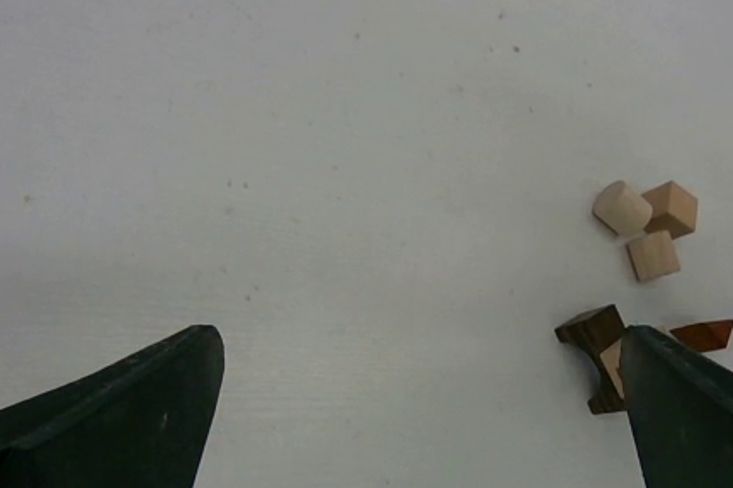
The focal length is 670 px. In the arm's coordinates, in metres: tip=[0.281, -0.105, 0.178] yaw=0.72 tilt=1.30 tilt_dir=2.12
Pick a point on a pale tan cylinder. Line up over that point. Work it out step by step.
Pale tan cylinder: at (619, 206)
Spot straight below the gripper: (216, 458)
Error right in the image ~ 0.238 m
Error up in the image ~ 0.177 m
Image right, in the arm's axes = (cos(yaw), sin(yaw)) = (cos(0.72), sin(0.72)) = (0.752, 0.659)
Image up, in the arm's axes = (-sin(yaw), cos(yaw)) = (-0.659, 0.752)
Move = error right * image right + error up * image up = 0.238 * (0.752, 0.659) + 0.177 * (-0.659, 0.752) = (0.062, 0.290) m
Target = tip + move = (0.281, -0.105) + (0.062, 0.290) = (0.343, 0.185) m
Length of the move = sqrt(0.062**2 + 0.290**2) = 0.297 m
Lined up before moving (within 0.02 m)? 0.297 >= 0.02, so no
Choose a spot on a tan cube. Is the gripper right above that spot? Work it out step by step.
Tan cube: at (672, 204)
Spot straight below the gripper: (216, 458)
Error right in the image ~ 0.285 m
Error up in the image ~ 0.188 m
Image right, in the arm's axes = (cos(yaw), sin(yaw)) = (cos(0.72), sin(0.72)) = (0.752, 0.659)
Image up, in the arm's axes = (-sin(yaw), cos(yaw)) = (-0.659, 0.752)
Move = error right * image right + error up * image up = 0.285 * (0.752, 0.659) + 0.188 * (-0.659, 0.752) = (0.090, 0.329) m
Target = tip + move = (0.281, -0.105) + (0.090, 0.329) = (0.371, 0.224) m
Length of the move = sqrt(0.090**2 + 0.329**2) = 0.341 m
Lined up (within 0.02 m)? 0.341 >= 0.02, so no
